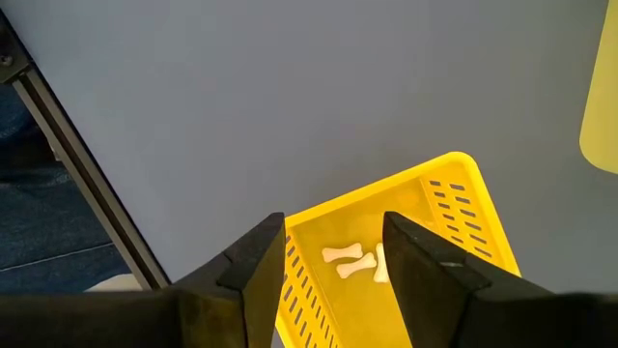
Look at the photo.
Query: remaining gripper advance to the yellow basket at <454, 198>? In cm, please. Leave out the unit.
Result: 5.2
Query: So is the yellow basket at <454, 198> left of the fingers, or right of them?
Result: right
